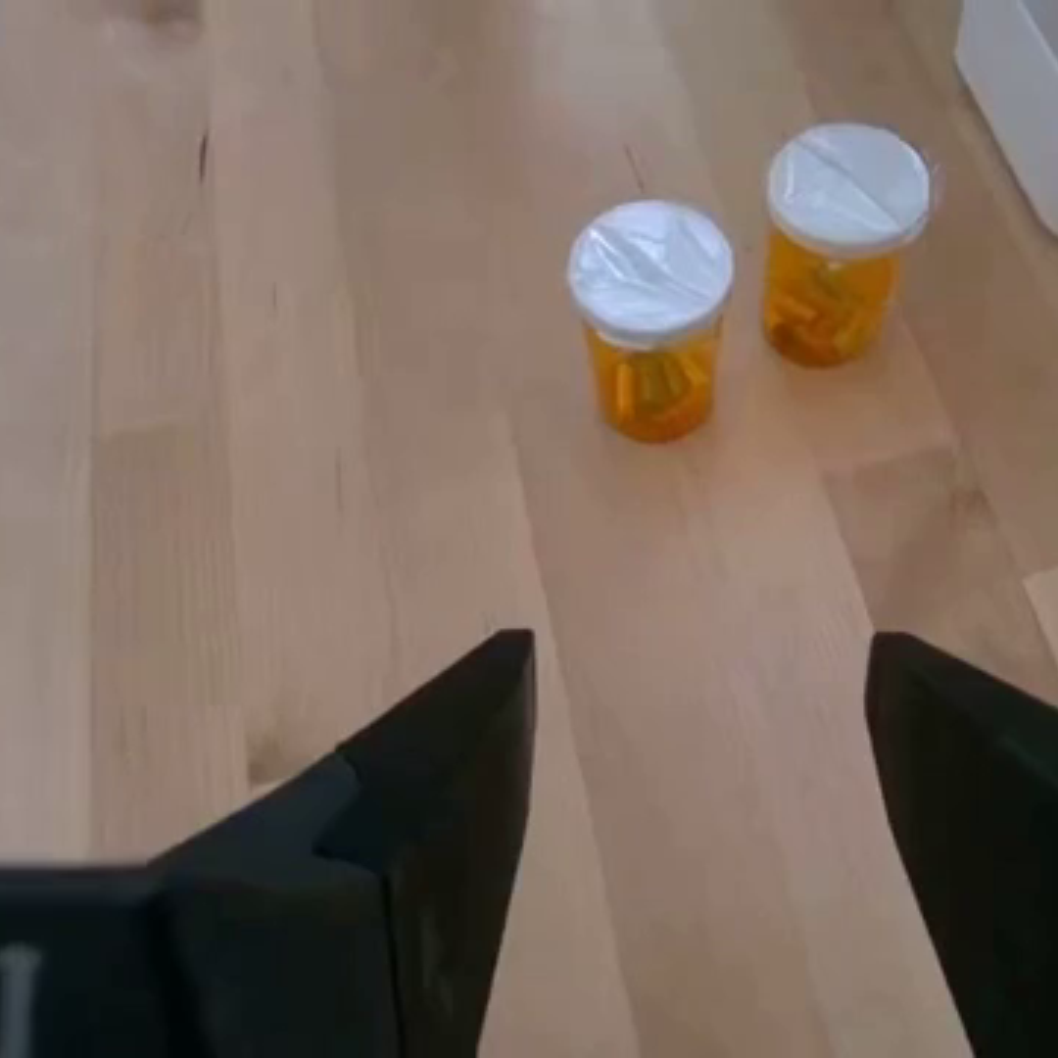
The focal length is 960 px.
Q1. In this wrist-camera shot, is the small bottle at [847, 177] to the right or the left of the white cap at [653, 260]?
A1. right

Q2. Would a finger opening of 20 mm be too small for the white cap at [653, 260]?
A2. yep

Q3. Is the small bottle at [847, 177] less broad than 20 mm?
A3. nope

